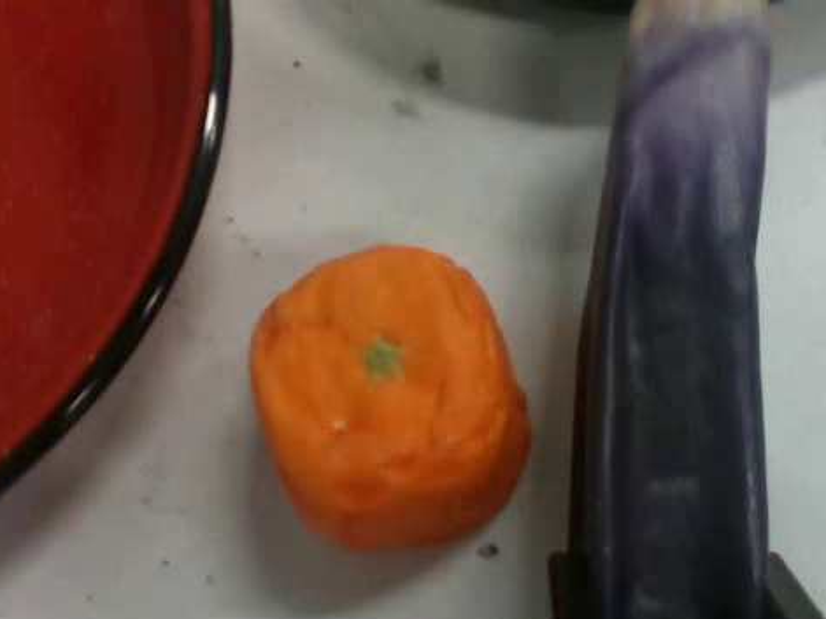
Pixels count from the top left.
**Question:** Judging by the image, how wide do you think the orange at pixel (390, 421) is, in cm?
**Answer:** 4.9 centimetres.

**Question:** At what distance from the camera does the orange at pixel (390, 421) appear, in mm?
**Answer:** 197 millimetres.

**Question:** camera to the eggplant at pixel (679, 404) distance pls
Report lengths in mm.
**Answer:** 177 millimetres.

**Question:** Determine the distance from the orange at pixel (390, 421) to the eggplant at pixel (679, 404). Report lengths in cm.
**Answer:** 5.4 centimetres.

